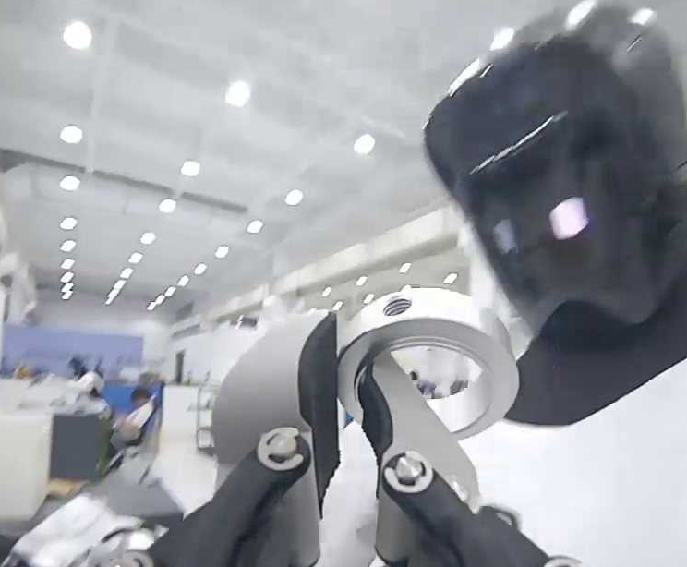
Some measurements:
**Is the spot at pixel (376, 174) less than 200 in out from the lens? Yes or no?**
No

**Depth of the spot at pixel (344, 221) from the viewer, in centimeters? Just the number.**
819.3

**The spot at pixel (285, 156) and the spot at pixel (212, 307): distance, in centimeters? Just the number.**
333.7

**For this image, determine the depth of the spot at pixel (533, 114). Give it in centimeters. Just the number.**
30.3

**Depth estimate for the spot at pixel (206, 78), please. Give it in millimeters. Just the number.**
5555

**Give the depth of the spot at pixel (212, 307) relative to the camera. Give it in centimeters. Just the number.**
854.5

